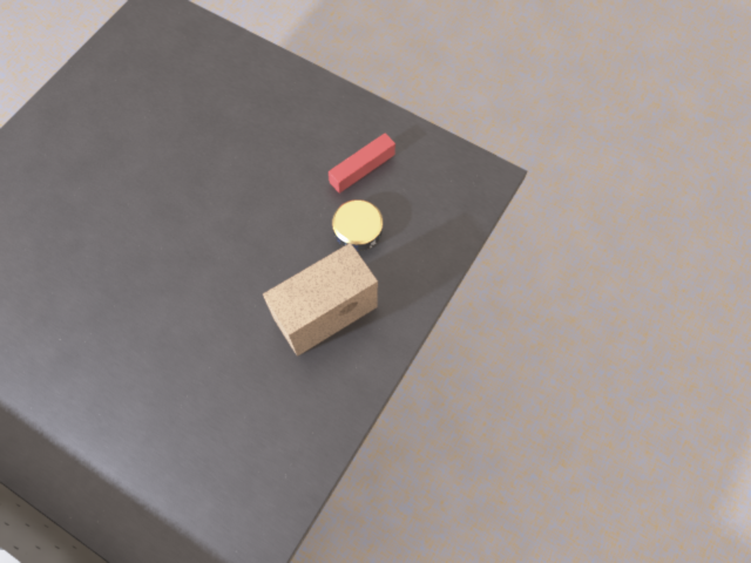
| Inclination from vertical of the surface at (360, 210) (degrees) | 90 deg |
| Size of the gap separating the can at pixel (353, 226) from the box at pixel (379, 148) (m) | 0.038 m |
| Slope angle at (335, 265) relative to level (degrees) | 0 deg |
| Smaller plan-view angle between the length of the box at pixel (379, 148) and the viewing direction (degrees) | 51 deg |
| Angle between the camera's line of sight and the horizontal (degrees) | 68 deg |
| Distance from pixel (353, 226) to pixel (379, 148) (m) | 0.161 m |
